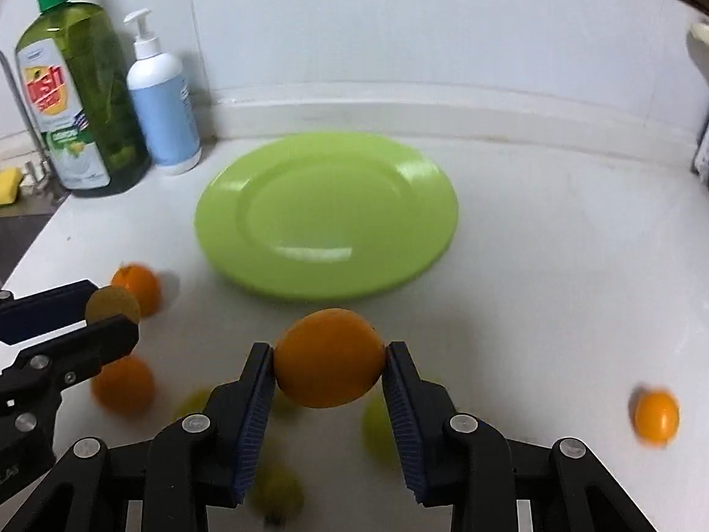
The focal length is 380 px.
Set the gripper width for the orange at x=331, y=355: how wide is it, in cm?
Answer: 3.5 cm
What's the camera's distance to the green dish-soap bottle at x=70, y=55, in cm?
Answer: I'd say 26.0 cm.
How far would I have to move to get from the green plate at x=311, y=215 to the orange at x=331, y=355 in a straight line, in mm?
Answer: About 221 mm apart.
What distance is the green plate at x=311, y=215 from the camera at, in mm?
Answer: Approximately 321 mm.
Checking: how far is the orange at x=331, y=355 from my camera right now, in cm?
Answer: 11.0 cm.
